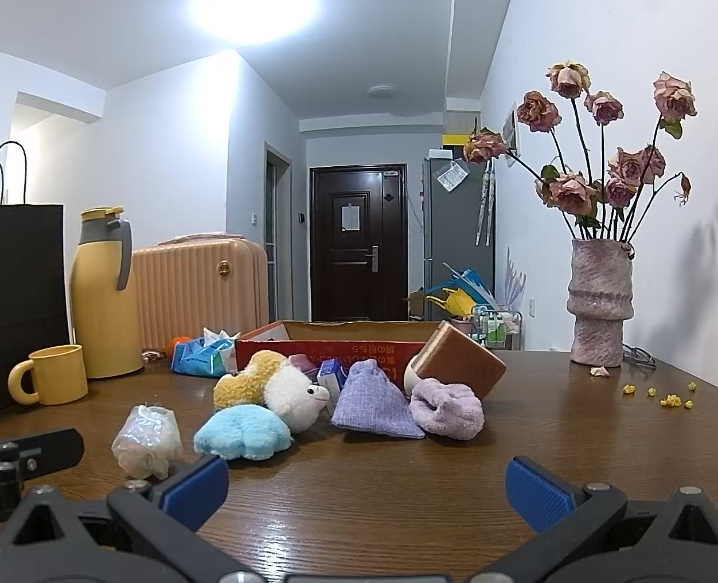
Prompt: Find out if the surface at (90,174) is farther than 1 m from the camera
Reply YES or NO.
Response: YES.

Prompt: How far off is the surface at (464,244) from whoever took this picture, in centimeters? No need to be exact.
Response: I'd say 329 cm.

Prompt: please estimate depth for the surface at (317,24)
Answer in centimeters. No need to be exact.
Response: Maybe 272 cm.

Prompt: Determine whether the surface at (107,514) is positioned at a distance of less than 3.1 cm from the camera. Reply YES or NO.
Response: NO.

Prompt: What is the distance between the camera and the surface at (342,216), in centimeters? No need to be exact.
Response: Maybe 513 cm.

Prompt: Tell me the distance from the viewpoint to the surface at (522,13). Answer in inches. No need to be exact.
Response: Approximately 72 in.

